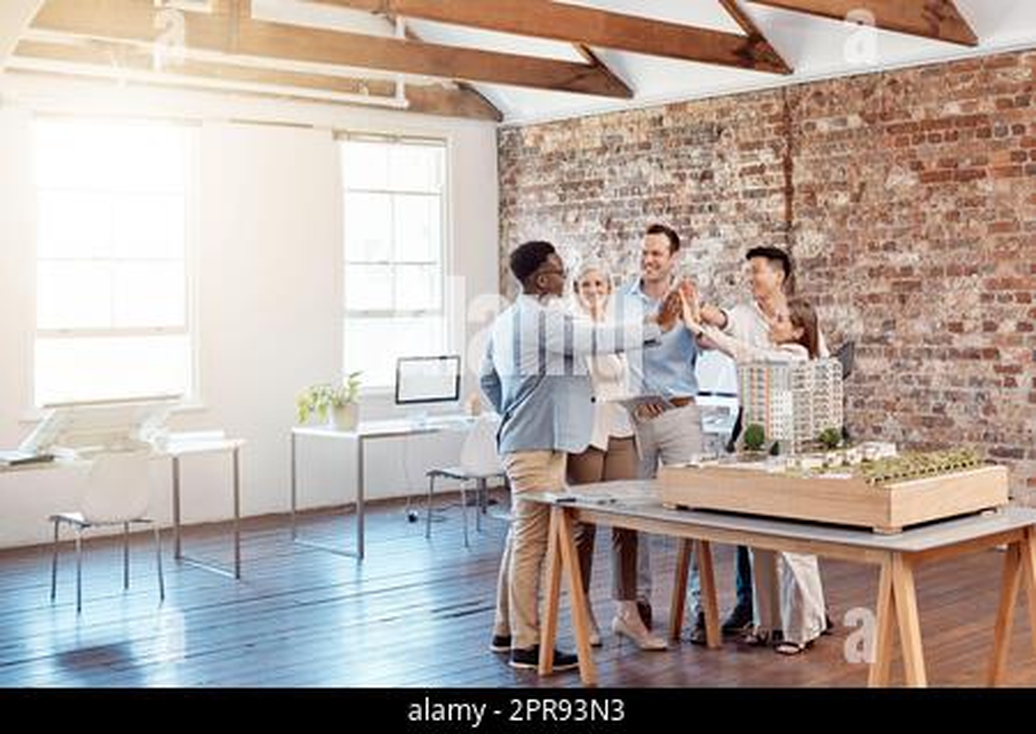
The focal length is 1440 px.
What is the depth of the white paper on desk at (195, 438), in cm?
825.0
